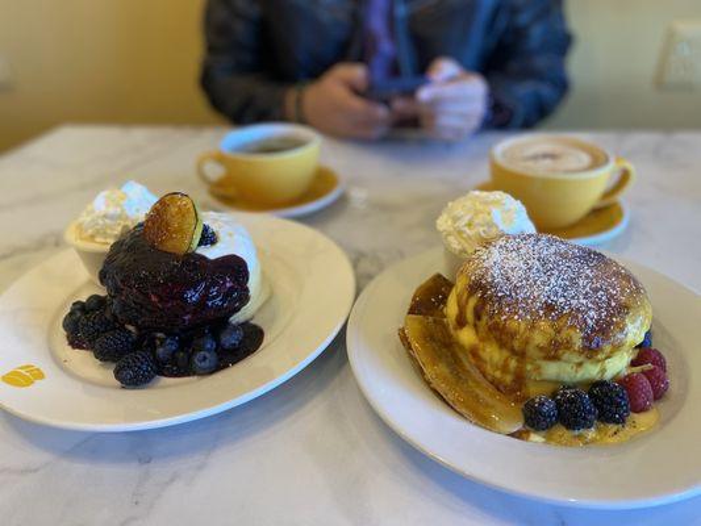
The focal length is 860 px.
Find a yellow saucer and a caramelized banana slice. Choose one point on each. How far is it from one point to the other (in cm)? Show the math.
Yellow saucer: at (589, 224), depth: about 77.1 cm
Caramelized banana slice: at (458, 375), depth: about 57.9 cm
Difference across the image: about 18.0 cm
Depth difference = 77.1 - 57.9 = 19.2 cm
Distance = sqrt(difference across the image^2 + depth difference^2) = sqrt(18.0^2 + 19.2^2) = 26.3 cm
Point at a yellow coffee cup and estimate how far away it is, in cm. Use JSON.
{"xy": [558, 176], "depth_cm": 73.4}
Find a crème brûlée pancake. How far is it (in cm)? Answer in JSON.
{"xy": [546, 313], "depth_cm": 56.5}
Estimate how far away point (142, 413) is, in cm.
56.2
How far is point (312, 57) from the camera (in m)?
1.124
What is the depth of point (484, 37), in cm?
111.3
